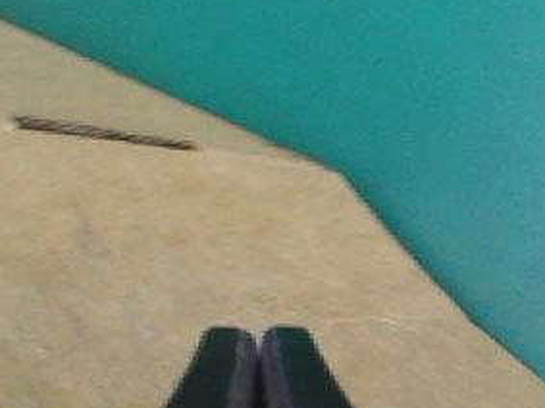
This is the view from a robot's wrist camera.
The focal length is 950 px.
The spot at x=461, y=331 is it farther from camera than the spot at x=266, y=397?
Yep

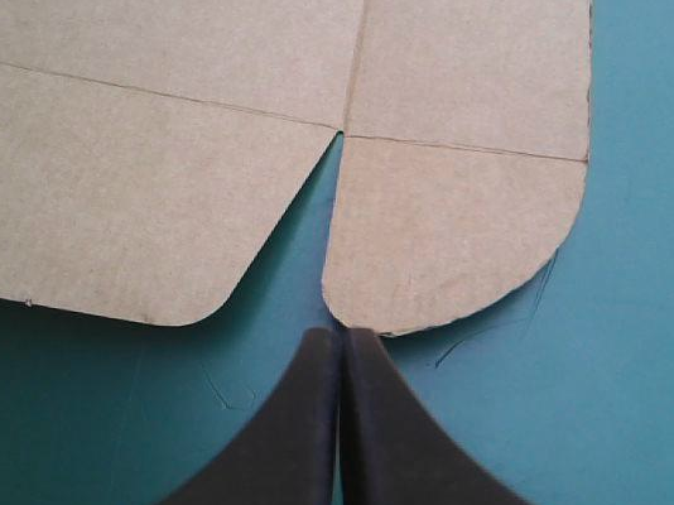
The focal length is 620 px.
The spot at x=576, y=407 is it farther from camera than the spot at x=526, y=121?
Nope

